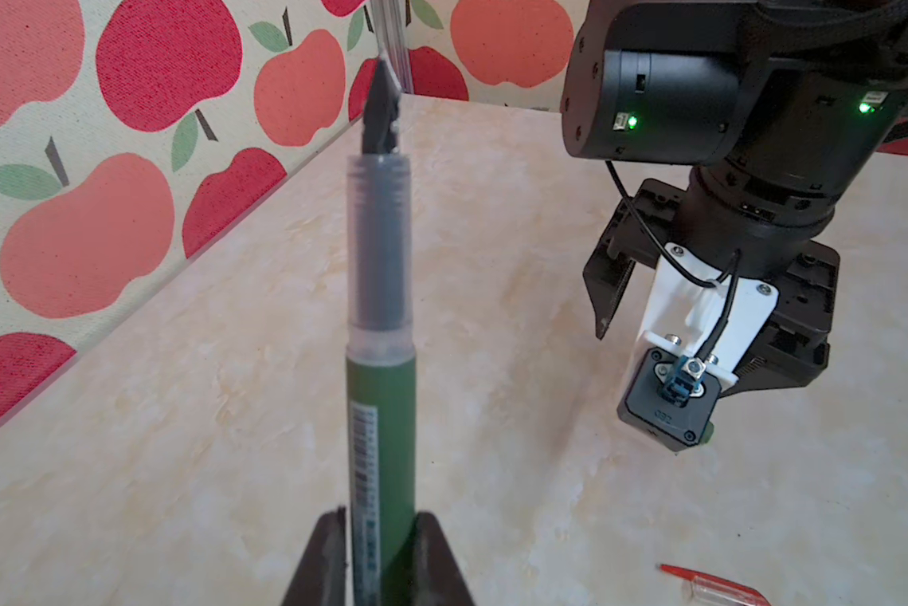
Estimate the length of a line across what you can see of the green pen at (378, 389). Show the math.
Physical span ≈ 1.1 cm
Edge pixels: (347, 389), (415, 389)
Apparent span = 415 - 347 = 68 px
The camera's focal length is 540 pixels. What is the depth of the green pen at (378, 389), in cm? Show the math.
Depth = focal length · physical span / apparent span = 540 · 1.1 / 68 = 8.7 cm
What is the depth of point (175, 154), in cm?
62.4
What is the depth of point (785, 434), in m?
0.35
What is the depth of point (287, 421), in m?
0.43
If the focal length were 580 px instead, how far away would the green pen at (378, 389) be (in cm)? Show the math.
Depth = focal length · physical span / apparent span = 580 · 1.1 / 68 = 9.4 cm
